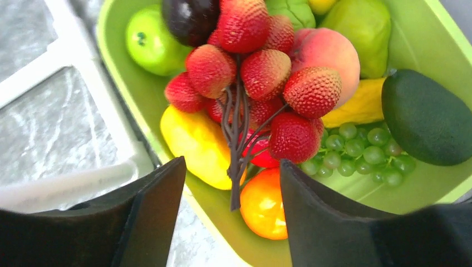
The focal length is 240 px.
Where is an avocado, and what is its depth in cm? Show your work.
Location: (426, 117)
Opposite edges: (405, 151), (448, 90)
Span in the image = √((448 - 405)² + (151 - 90)²) = 75 px
Physical span ≈ 6.0 cm
Distance = focal length × physical span / span in the image = 240 × 6.0 / 75 = 19.2 cm
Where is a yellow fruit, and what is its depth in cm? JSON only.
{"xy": [195, 139], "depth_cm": 22.5}
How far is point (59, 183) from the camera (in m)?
0.189
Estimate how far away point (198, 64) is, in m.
0.172
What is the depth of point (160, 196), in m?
0.104
